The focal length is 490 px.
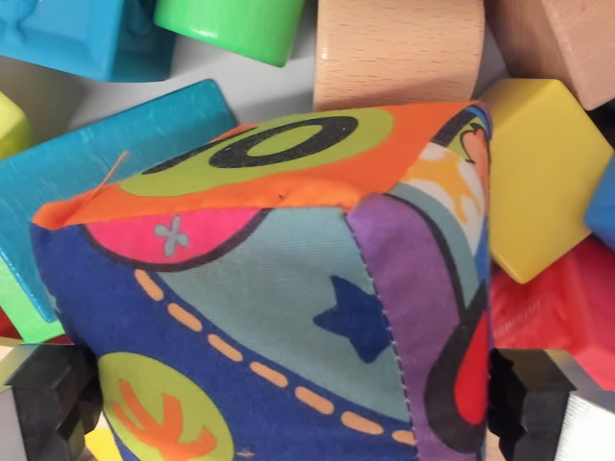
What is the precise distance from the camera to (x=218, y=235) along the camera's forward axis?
74 millimetres

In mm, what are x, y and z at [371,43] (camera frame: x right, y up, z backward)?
(16, 52, -134)

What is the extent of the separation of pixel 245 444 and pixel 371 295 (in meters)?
0.04

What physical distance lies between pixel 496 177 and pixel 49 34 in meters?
0.13

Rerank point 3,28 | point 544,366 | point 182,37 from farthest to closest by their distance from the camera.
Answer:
point 182,37, point 3,28, point 544,366

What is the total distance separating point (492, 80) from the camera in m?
0.17

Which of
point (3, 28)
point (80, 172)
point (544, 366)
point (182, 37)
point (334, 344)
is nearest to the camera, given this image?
point (334, 344)

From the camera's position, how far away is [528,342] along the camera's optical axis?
15.1 cm

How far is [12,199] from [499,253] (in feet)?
0.46

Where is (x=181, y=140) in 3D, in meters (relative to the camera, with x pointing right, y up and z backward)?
(-0.044, 0.030, -0.162)

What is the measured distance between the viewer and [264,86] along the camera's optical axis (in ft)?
0.58

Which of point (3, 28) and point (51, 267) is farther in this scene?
point (3, 28)

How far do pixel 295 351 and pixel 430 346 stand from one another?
0.068ft

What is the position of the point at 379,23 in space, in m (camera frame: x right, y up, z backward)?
(0.017, 0.057, -0.133)

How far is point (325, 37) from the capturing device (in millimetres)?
134

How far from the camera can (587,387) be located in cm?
8.8

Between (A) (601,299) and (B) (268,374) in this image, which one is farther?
(A) (601,299)

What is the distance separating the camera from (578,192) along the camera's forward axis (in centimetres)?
14.3

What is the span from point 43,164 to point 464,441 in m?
0.13

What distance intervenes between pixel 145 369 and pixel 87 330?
13 millimetres

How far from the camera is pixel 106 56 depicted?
0.403 feet

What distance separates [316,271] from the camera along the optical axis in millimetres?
71

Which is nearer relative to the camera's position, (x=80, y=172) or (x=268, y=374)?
(x=268, y=374)
